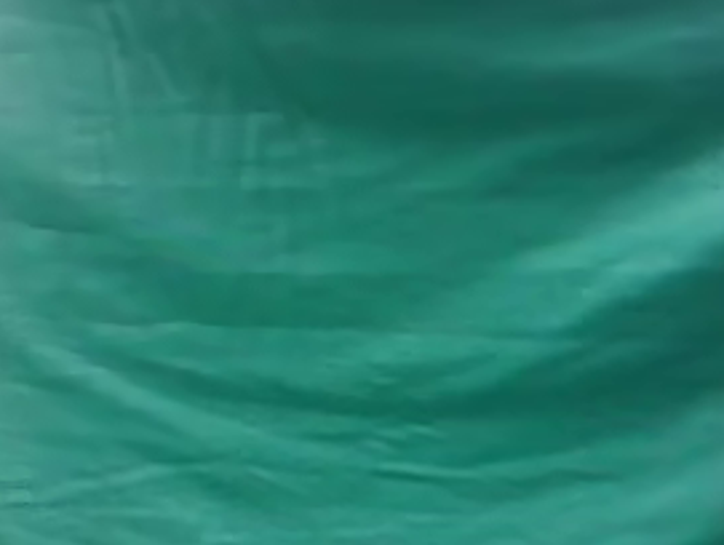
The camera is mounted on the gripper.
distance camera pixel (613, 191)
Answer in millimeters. 702 mm
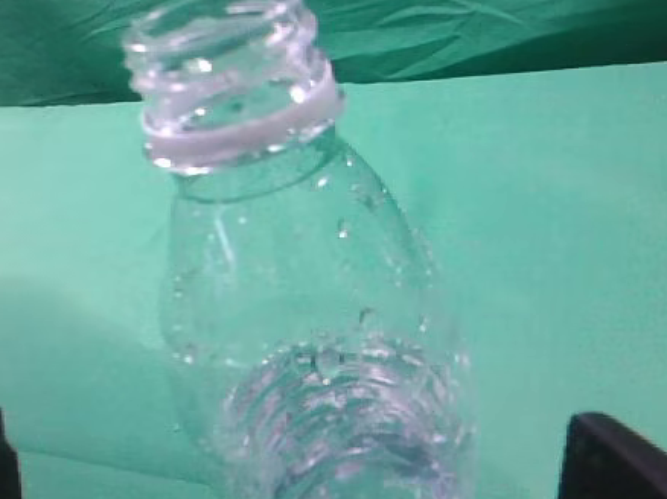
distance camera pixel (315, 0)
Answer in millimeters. 556 mm
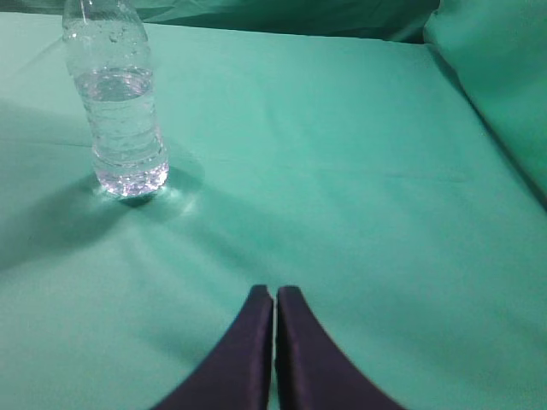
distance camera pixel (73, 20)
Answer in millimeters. 272 mm
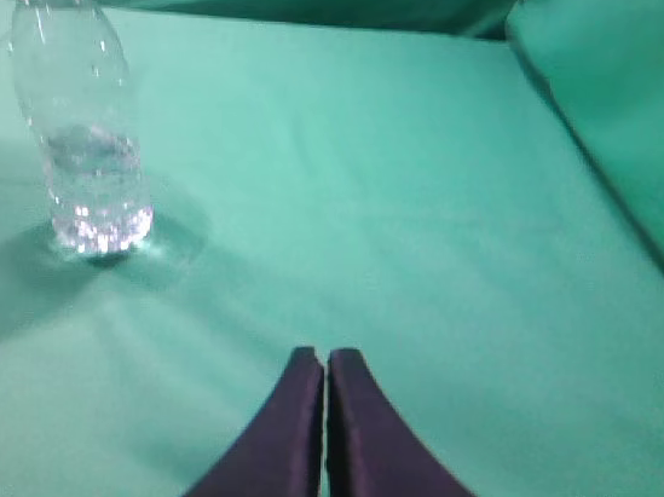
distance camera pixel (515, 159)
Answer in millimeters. 487 mm
